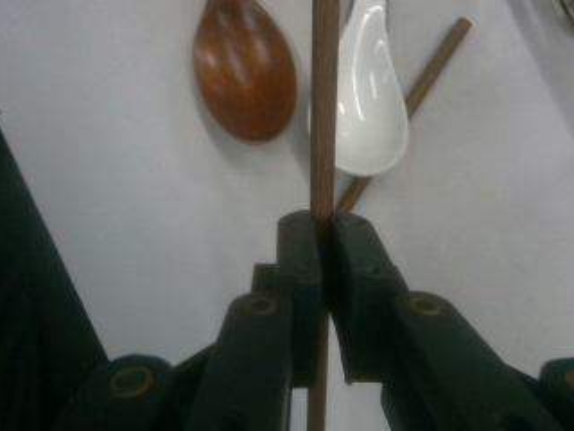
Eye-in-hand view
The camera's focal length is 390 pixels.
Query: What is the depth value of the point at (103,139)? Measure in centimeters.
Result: about 17 centimeters
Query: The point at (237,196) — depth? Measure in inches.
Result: about 7 inches
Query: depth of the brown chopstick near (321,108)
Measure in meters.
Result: about 0.08 meters
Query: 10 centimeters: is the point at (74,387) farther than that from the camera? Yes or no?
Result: yes
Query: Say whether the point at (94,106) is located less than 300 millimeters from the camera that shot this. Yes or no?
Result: yes
